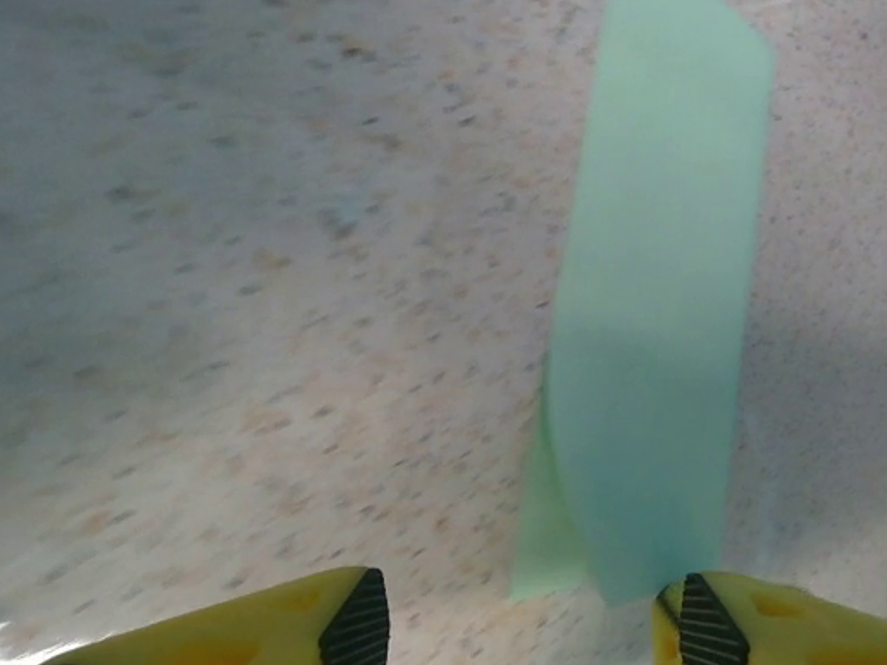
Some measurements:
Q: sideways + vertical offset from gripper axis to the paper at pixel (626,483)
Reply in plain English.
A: In the gripper frame, pointing the fingers straight at the paper at pixel (626,483) calls for a shift of 0.030 m to the right and 0.067 m down.
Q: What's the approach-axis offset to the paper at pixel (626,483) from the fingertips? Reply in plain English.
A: Projected onto the approach axis, the distance from the fingertips to the paper at pixel (626,483) comes to 0.112 m.
